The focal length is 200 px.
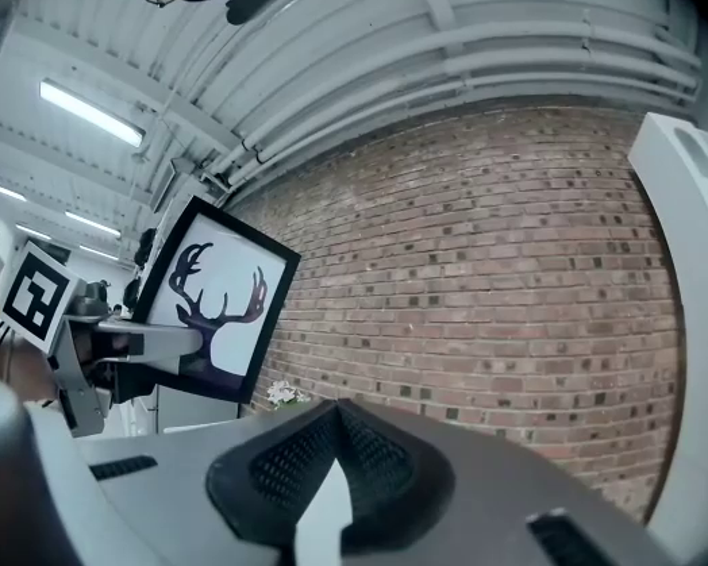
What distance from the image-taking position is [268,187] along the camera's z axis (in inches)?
69.57

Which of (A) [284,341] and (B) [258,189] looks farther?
(B) [258,189]

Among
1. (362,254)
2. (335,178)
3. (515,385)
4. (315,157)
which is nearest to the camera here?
(515,385)

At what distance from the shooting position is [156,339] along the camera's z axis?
13.1cm

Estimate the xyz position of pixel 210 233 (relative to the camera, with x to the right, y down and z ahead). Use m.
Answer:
(-0.153, -0.057, 0.186)

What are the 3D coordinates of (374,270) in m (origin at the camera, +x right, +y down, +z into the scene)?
(0.096, -0.056, 0.930)

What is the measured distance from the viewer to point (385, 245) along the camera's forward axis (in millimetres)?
942

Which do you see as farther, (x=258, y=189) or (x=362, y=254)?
(x=258, y=189)

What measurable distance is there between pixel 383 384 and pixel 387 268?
49.4cm

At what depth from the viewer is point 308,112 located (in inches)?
47.70

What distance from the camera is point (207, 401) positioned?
83.2 cm

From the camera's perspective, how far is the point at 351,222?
1089 millimetres

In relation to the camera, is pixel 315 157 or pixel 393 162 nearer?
pixel 393 162

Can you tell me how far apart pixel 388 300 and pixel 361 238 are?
1.181 feet

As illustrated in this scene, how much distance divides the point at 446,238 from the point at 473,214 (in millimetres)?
159

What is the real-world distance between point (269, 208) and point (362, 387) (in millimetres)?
1546

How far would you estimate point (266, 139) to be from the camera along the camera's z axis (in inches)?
55.34

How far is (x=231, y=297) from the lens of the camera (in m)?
0.196

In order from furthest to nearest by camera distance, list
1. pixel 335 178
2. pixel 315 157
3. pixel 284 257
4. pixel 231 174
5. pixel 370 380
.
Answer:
pixel 231 174
pixel 315 157
pixel 335 178
pixel 370 380
pixel 284 257

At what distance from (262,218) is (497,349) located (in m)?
1.797

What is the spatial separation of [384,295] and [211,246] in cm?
74.4

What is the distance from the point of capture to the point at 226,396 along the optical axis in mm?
180

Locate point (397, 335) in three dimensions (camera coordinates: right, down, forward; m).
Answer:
(0.177, 0.208, 0.788)
